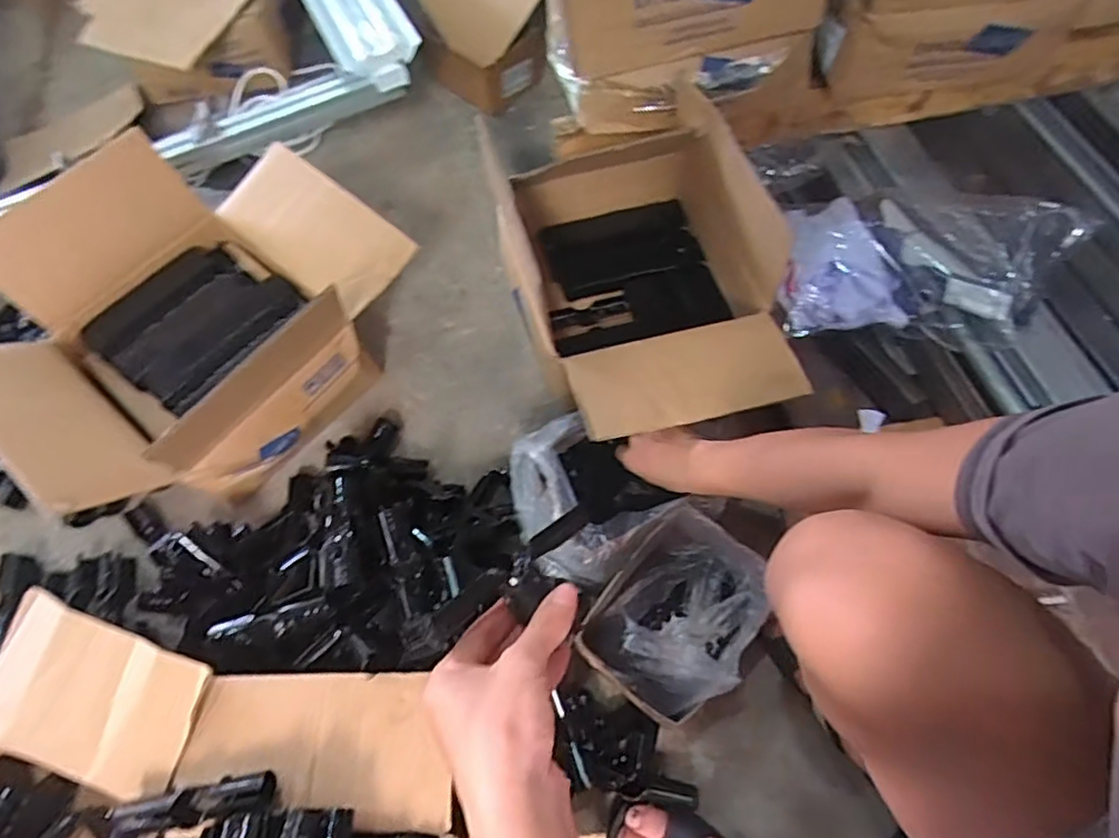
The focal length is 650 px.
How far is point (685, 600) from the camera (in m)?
0.693
